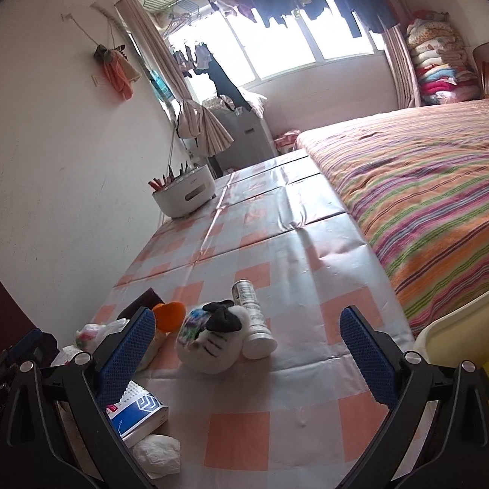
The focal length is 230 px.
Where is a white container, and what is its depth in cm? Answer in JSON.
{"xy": [181, 197], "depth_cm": 70.7}
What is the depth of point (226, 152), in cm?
206.9
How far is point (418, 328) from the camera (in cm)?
20.5
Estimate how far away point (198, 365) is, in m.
0.19
